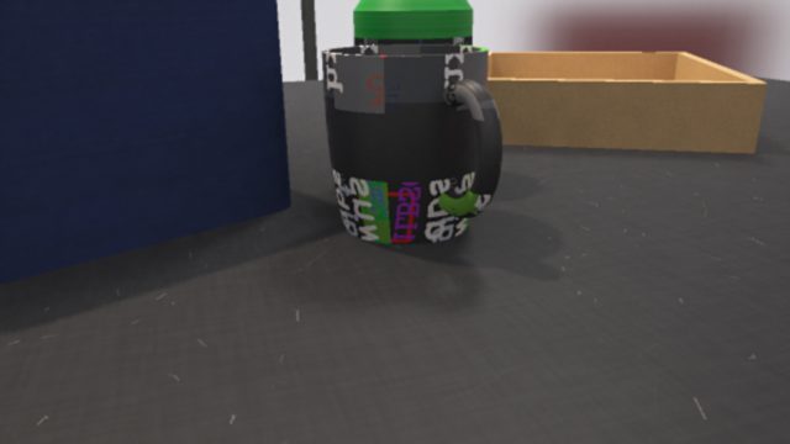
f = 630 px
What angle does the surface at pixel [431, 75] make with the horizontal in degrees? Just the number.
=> 90
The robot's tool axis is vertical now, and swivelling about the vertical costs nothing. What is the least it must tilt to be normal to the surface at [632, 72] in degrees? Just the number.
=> 90
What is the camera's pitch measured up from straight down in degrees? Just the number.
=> 71
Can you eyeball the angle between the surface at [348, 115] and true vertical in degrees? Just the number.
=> 2
